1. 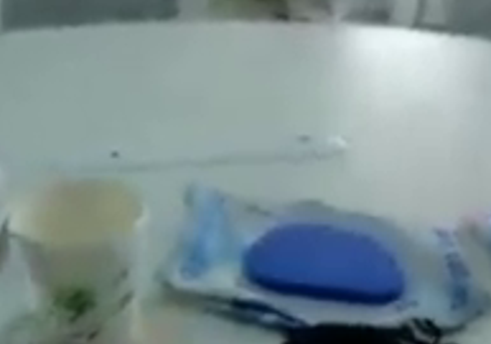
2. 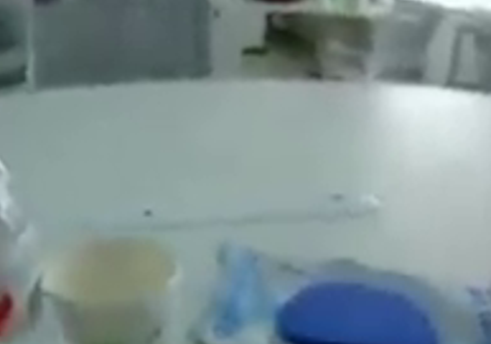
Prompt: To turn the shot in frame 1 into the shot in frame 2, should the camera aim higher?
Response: yes

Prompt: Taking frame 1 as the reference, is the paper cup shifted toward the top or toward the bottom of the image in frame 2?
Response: toward the bottom

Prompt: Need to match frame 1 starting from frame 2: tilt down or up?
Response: down

